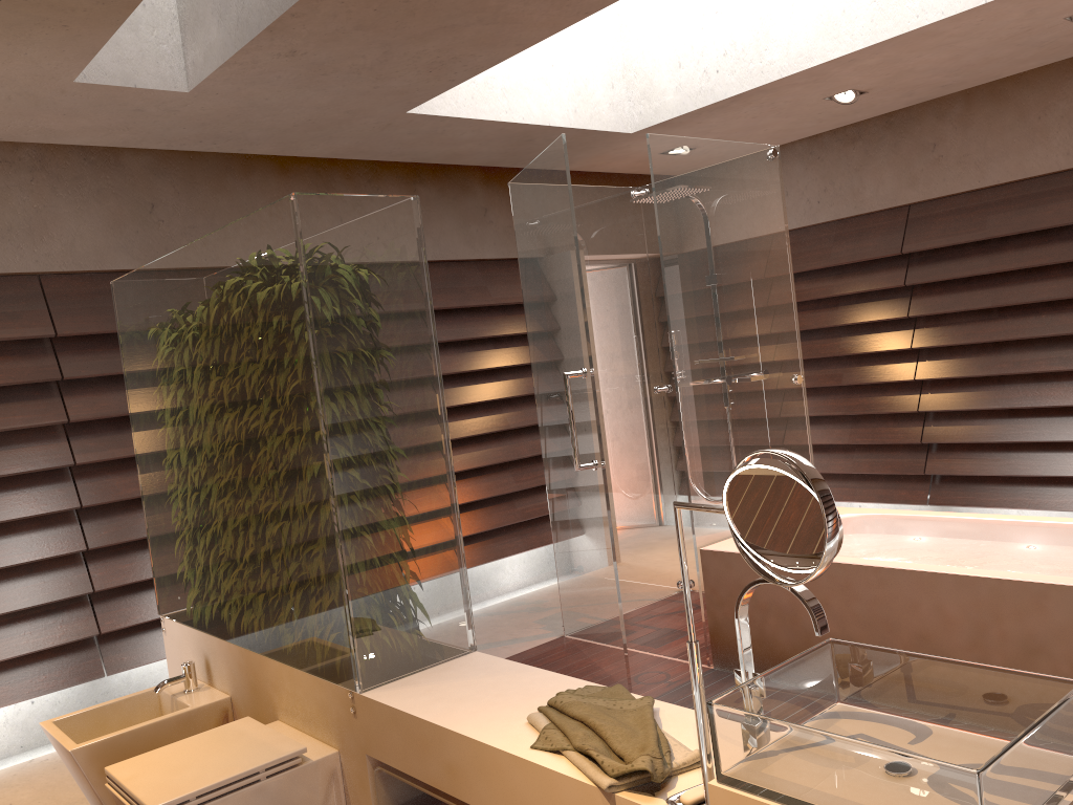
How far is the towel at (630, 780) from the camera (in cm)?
178.2
